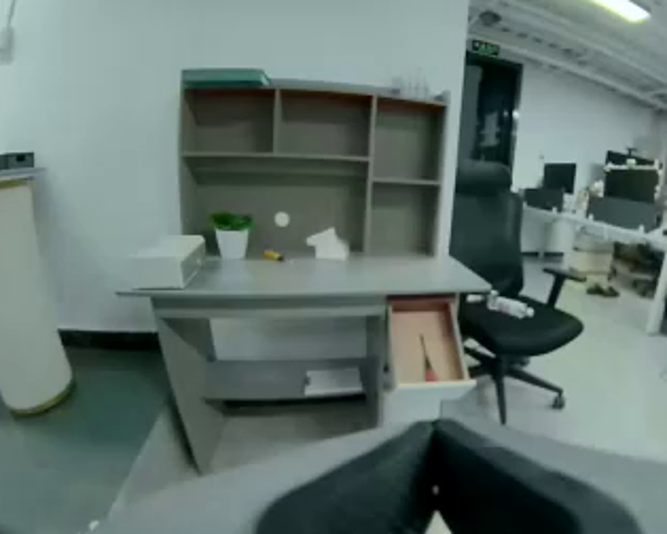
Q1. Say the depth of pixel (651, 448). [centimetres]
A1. Around 83.7 cm.

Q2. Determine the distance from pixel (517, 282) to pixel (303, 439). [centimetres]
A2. My estimate is 130.0 cm.

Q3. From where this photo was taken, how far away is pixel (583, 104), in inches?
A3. Maybe 129.0 in.

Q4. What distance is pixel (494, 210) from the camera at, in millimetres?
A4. 1500 mm from the camera.

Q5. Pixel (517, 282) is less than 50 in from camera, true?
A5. no

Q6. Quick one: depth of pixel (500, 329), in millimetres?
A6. I'd estimate 1113 mm.

